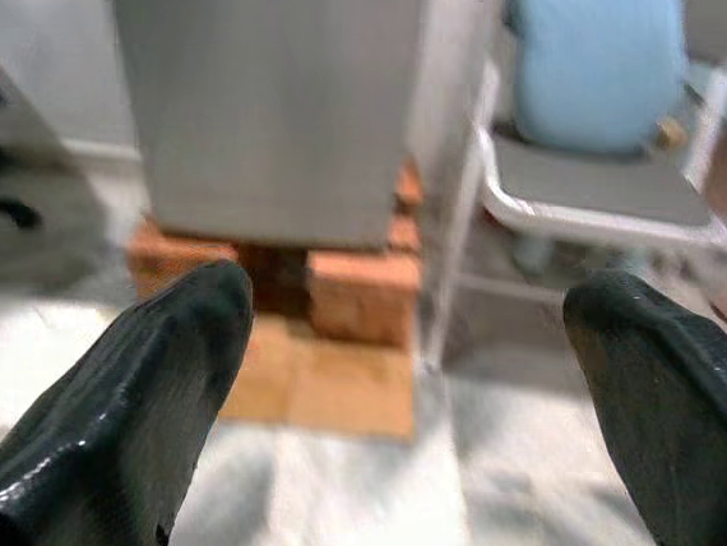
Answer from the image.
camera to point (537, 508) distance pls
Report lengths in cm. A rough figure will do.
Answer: Close to 86 centimeters.
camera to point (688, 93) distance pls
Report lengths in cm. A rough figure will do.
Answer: Close to 101 centimeters.
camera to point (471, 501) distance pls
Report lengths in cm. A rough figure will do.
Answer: Close to 85 centimeters.
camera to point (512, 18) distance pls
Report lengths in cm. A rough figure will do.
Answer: Close to 88 centimeters.
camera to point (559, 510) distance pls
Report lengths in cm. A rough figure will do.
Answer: Close to 86 centimeters.
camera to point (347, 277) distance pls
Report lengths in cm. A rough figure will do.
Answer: Close to 94 centimeters.
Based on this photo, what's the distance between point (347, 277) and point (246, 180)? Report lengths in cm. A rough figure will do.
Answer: Just about 25 centimeters.
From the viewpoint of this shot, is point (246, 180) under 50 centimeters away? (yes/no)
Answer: No.
